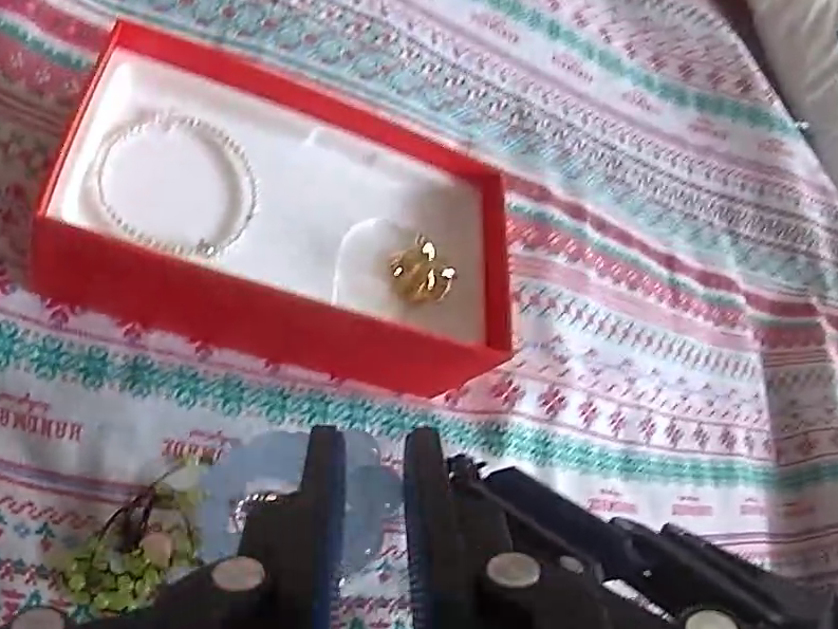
For the red box at [78, 265] to end up horizontally centred in the image, which way sideways does it need to move?
Right
Is the width of the red box at [78, 265] larger than 25 centimetres? True or false?
False
